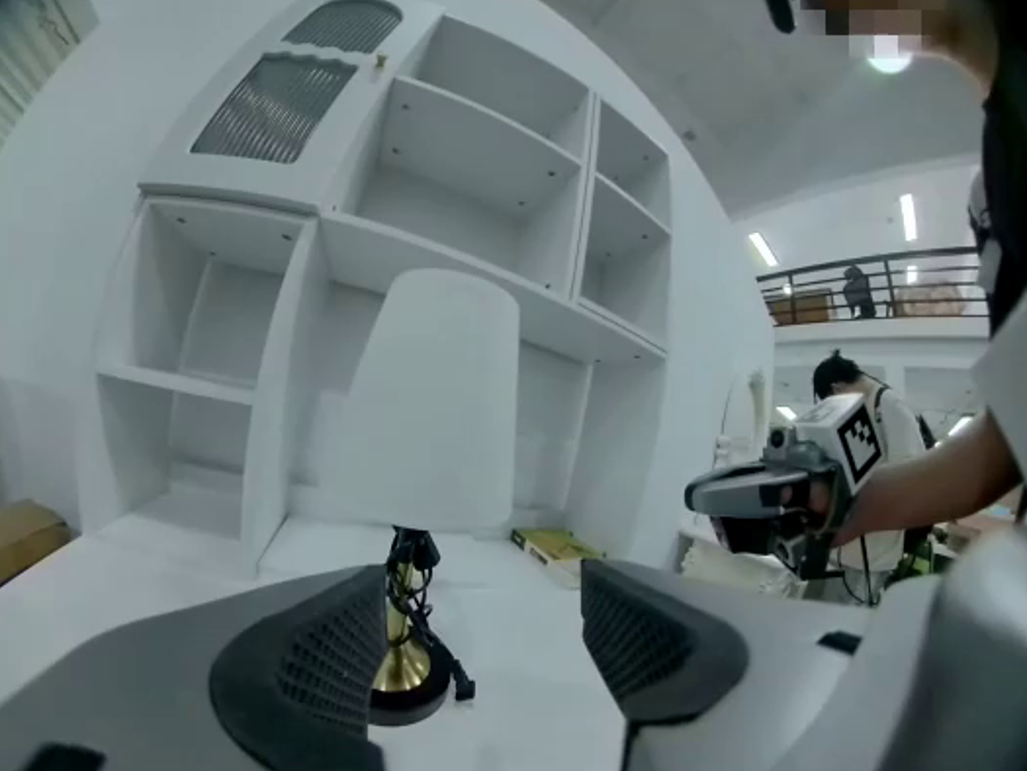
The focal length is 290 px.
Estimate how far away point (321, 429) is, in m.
0.550
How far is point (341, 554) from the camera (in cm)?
44.6
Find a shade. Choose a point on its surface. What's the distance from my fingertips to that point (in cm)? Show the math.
Where the fingertips would meet: at (511, 566), depth ≈ 11.0 cm
Shade: at (421, 454), depth ≈ 17.4 cm
Ahead = object depth - fingertip depth = 17.4 - 11.0 = 6.4 cm
Right of the fingertips ≈ -5.0 cm
Down from the fingertips ≈ -3.9 cm
Distance = sqrt(ahead^2 + right^2 + down^2) = sqrt(6.4^2 + (-5.0)^2 + (-3.9)^2) = 9.0 cm
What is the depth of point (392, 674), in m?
0.219
